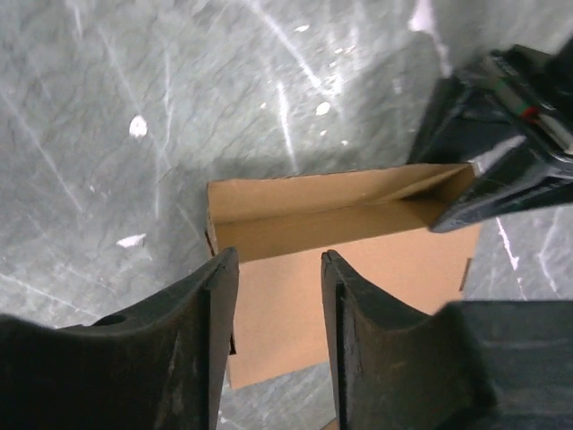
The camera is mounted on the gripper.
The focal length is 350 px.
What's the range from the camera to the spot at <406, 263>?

233 millimeters

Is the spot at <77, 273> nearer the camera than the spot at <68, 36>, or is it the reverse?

the spot at <68, 36>

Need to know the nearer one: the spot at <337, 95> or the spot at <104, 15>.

the spot at <104, 15>

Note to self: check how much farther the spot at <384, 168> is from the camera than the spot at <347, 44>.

34 millimeters

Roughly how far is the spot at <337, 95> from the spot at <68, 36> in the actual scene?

141 millimeters

